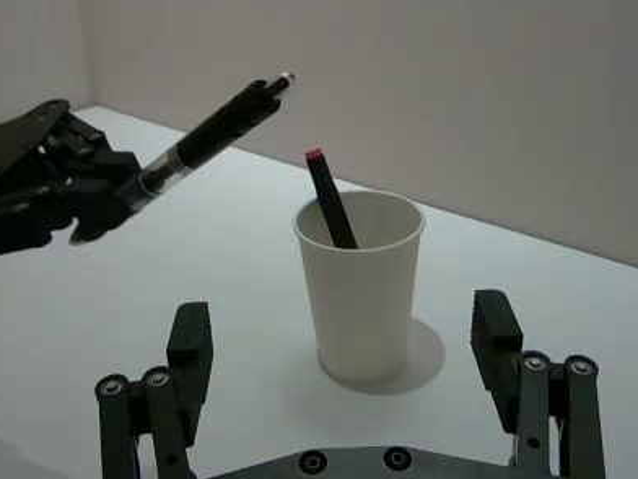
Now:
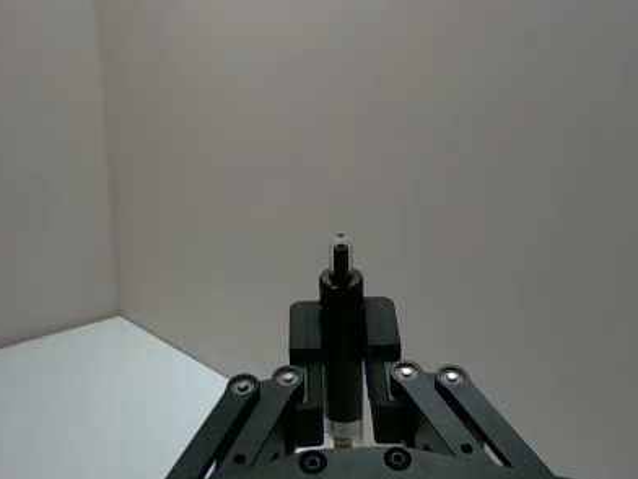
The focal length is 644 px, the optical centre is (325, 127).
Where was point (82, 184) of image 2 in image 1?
out of view
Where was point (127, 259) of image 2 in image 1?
[102, 50]
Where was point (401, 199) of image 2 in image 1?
out of view
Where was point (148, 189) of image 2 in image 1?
out of view
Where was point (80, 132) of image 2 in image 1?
out of view
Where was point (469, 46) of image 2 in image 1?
out of view
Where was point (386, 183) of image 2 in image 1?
out of view
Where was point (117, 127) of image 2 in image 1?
out of view
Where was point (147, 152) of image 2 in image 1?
out of view
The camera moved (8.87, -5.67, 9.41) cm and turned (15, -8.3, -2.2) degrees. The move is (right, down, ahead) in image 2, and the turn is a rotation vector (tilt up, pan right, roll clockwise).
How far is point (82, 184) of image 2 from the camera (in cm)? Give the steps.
Match in image 1: out of view, so can't triangulate
Estimated depth ≈ 91.4 cm
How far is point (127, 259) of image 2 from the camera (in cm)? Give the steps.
Match in image 1: (102, 50)
Lens distortion: small
With the camera's turn undone = (102, 50) rotated by (-15, 8.3, 2.2) degrees = (202, 213)
Parallax in x = 202 − 127 = 75 px
Pixels from centre = 202 − 325 = -123 px
Depth = (focal length × move right − pixels from centre × move ahead) ÷ parallax = (644 × 8.87 − (-123) × 9.41) ÷ 75 = (5712.28 − (-1157.43)) ÷ 75 = 6869.71 ÷ 75 = 91.6 cm
